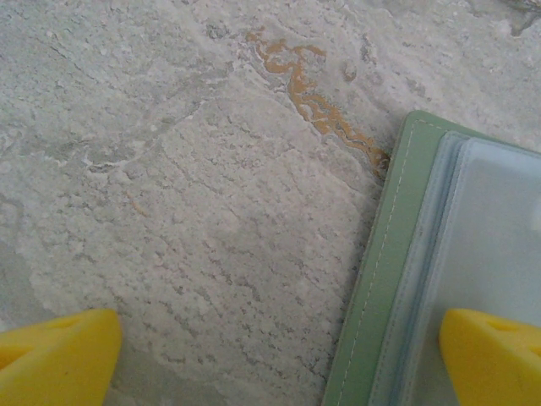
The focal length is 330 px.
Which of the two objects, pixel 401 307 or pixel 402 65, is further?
pixel 402 65

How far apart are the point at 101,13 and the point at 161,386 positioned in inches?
4.84

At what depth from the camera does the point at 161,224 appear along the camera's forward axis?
0.104 m

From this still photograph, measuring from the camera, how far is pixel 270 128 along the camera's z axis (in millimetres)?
109

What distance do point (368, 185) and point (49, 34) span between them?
118 mm

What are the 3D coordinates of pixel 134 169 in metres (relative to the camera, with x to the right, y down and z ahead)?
(-0.045, -0.011, 0.106)

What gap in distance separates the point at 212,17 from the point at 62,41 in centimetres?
5.1

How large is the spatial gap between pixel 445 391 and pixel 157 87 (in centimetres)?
12.8

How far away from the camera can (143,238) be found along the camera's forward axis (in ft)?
0.339

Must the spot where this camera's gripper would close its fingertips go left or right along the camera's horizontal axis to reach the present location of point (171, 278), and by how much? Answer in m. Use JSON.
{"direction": "left", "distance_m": 0.033}

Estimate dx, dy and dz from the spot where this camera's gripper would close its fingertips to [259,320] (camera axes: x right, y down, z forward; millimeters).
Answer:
(-6, 1, 9)

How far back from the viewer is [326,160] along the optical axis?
10.9 cm

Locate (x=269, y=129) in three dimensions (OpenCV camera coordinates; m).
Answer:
(-0.002, -0.024, 0.109)

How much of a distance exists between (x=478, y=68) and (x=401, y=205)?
6.1 cm

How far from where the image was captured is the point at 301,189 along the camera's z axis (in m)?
0.107

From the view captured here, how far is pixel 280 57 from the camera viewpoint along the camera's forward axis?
0.113m

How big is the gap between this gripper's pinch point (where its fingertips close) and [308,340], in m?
0.014

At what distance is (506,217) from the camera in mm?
97

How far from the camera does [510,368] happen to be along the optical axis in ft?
0.218

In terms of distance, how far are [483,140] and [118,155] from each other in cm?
11.2

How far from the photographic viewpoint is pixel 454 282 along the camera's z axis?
0.309 feet

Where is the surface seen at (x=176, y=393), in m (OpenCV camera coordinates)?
(-0.029, 0.057, 0.098)

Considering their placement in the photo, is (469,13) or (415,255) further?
(469,13)

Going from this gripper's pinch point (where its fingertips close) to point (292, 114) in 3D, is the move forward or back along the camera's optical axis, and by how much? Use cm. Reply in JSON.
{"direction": "forward", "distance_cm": 1.8}
